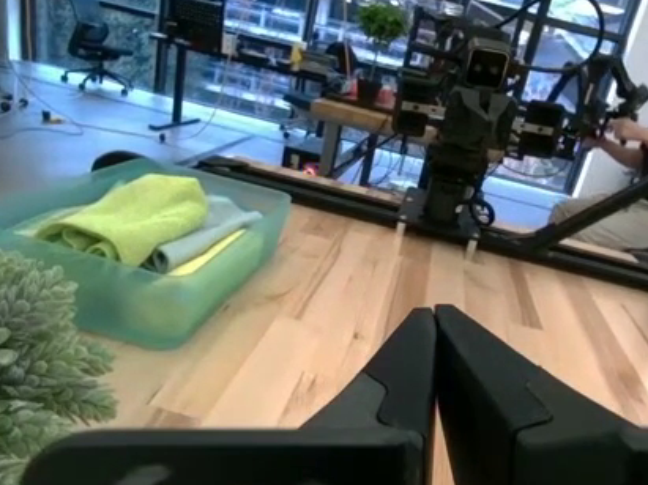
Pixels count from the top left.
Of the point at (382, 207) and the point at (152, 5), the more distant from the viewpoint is the point at (152, 5).
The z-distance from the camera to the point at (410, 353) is 8 centimeters.
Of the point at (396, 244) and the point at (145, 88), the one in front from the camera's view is the point at (396, 244).
